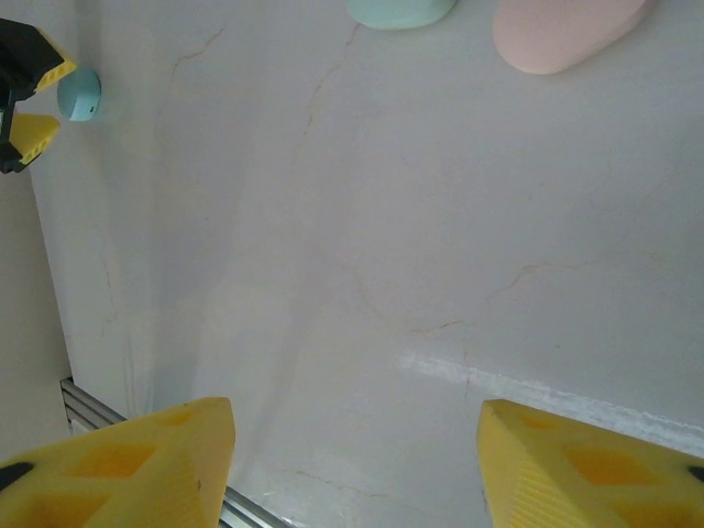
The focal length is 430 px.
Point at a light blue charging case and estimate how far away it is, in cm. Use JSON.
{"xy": [79, 88], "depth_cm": 42.8}
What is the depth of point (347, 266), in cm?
28.8
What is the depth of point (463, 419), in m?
0.256
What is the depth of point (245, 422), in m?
0.402
